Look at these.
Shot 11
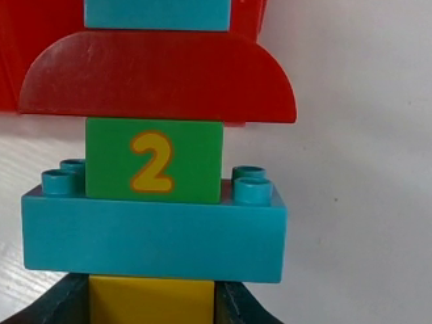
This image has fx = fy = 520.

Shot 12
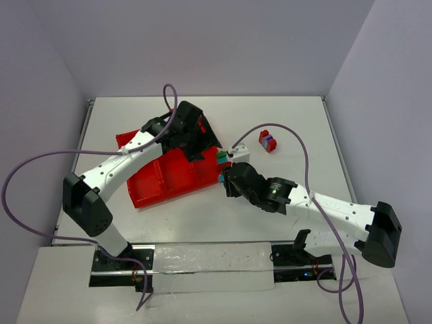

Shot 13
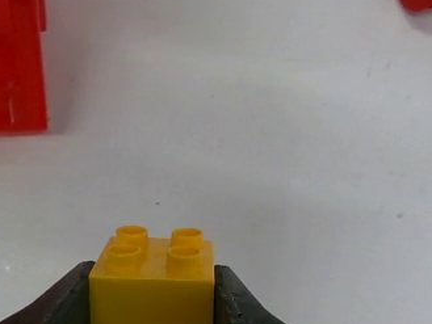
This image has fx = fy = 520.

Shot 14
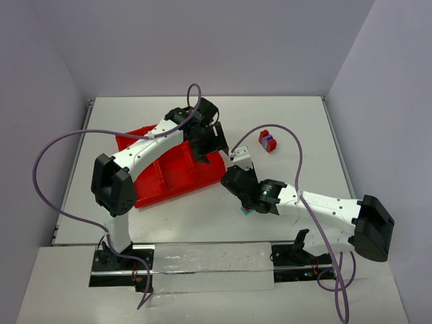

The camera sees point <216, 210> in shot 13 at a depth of 27.2 cm.
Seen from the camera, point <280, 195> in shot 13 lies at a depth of 28.4 cm.
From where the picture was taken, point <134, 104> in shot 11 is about 11.0 cm away.
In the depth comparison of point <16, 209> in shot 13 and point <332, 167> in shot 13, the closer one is point <16, 209> in shot 13.
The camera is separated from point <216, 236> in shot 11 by 11.6 cm.
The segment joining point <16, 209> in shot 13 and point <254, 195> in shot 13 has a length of 12.3 cm.
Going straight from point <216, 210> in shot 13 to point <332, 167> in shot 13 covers 7.2 cm.
